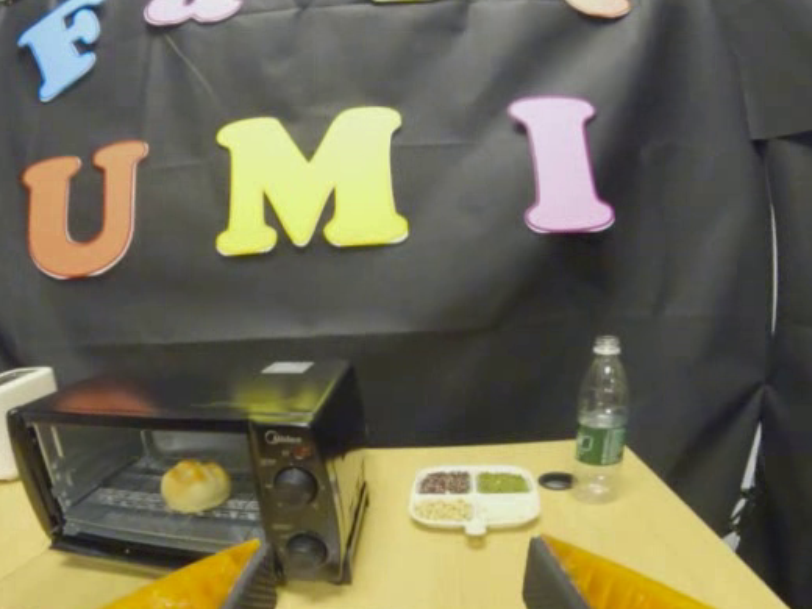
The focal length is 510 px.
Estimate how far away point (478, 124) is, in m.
0.87
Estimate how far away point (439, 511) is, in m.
0.57
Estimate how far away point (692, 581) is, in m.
0.37
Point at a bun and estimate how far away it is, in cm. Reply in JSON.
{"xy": [192, 481], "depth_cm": 49.3}
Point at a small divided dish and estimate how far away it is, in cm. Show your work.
Location: (470, 497)
Opposite edges: (409, 500), (539, 500)
Span in pixels = 539 − 409 = 130 px
Real span ≈ 15.8 cm
Depth = focal length × real span / span in pixels = 510 × 15.8 / 130 = 62.0 cm
